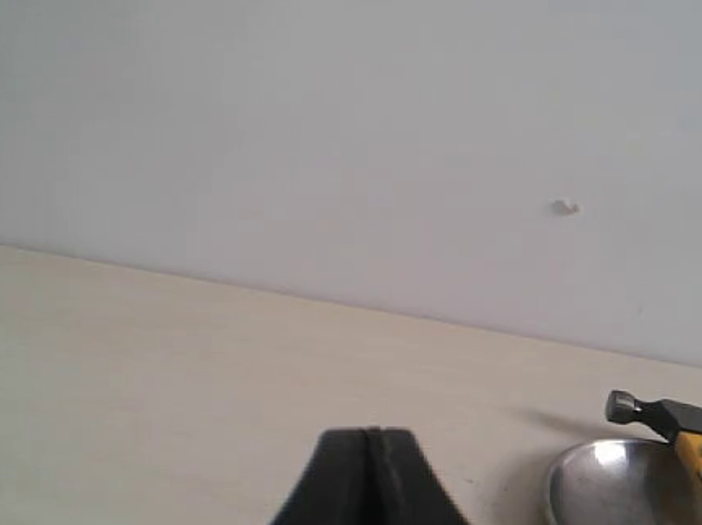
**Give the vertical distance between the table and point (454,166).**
Roughly 14.2 centimetres

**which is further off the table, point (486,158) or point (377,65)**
Point (377,65)

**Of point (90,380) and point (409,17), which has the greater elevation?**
Point (409,17)

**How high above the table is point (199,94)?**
Roughly 16.5 centimetres

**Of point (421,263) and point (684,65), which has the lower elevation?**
Point (421,263)

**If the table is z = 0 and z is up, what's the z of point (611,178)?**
Roughly 15.5 centimetres

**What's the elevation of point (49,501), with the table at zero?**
Roughly 0.0 centimetres

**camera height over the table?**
Roughly 29.1 centimetres

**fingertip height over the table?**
Roughly 21.8 centimetres

